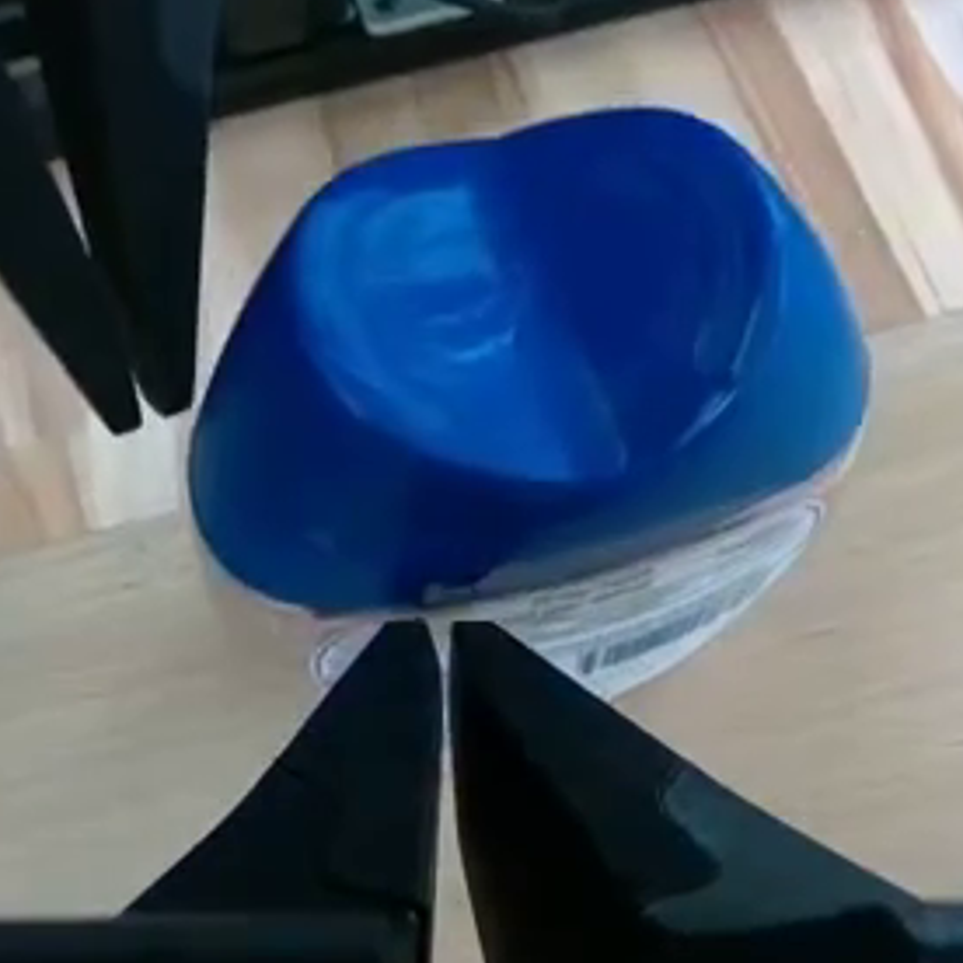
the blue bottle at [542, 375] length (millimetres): 61
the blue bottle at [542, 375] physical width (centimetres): 4
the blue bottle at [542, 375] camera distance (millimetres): 97
